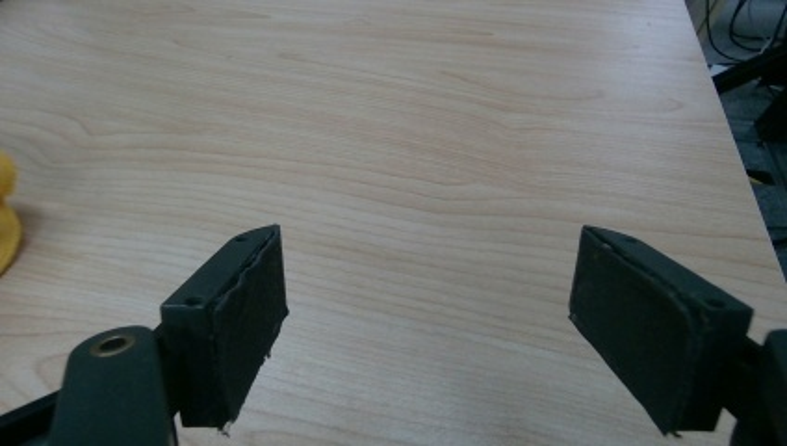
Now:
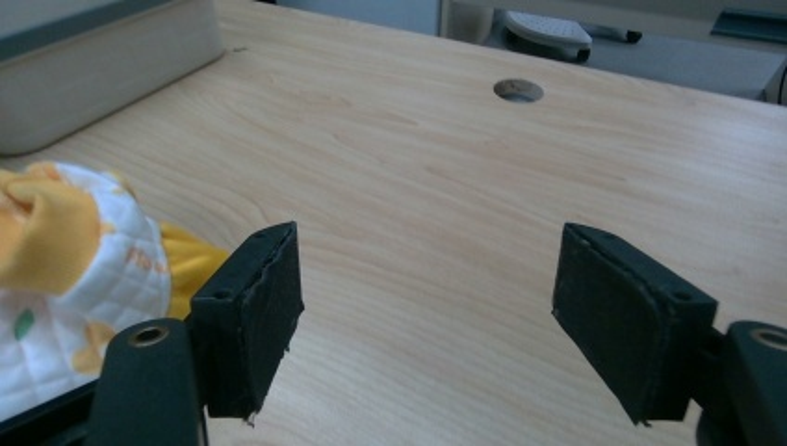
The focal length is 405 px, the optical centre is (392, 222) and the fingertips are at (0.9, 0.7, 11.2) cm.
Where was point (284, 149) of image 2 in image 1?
[113, 63]
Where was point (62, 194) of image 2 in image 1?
out of view
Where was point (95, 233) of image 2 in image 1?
out of view
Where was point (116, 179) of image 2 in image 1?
out of view
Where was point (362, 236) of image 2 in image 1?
[203, 129]
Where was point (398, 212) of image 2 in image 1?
[245, 100]
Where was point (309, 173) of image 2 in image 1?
[141, 81]
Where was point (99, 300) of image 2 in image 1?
out of view
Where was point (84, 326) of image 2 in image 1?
out of view
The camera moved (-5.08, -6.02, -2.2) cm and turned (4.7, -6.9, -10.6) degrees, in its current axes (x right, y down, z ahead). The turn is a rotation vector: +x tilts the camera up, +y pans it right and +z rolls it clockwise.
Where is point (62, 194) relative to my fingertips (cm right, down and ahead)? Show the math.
Same point in image 1: out of view, so can't triangulate
Depth by eye: about 17.8 cm
Right of the camera: about -14.7 cm
Down from the camera: about -1.3 cm
Offset = (right, down, depth) - fingertips = (-14.7, -1.3, 17.8) - (0.9, 0.7, 11.2) = (-15.6, -2.0, 6.6) cm
Between the fingers? no
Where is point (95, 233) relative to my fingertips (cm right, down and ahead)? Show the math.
Same point in image 1: out of view, so can't triangulate
Depth by eye: about 17.3 cm
Right of the camera = (x - centre x) * depth / focal length = (95 - 392) * 17.3 / 405 = -12.7 cm
Down from the camera = (y - centre y) * depth / focal length = (233 - 222) * 17.3 / 405 = 0.5 cm
Offset = (right, down, depth) - fingertips = (-12.7, 0.5, 17.3) - (0.9, 0.7, 11.2) = (-13.6, -0.2, 6.1) cm
Between the fingers? no
